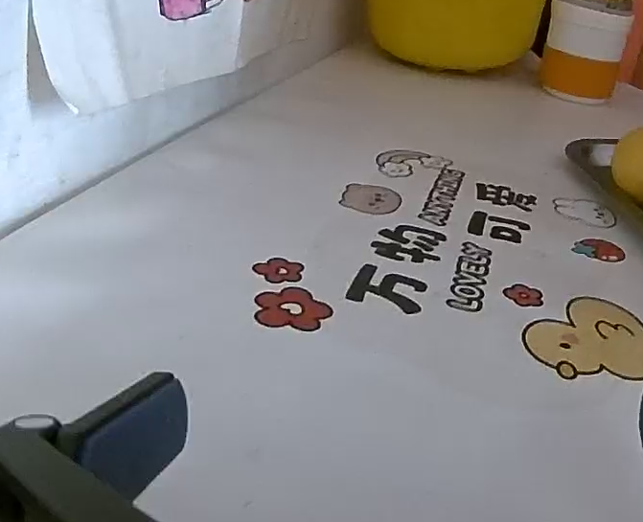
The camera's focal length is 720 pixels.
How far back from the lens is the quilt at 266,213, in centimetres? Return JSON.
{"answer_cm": null}
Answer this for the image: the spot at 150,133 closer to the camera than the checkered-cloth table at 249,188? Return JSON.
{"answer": null}
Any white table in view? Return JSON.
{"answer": true}
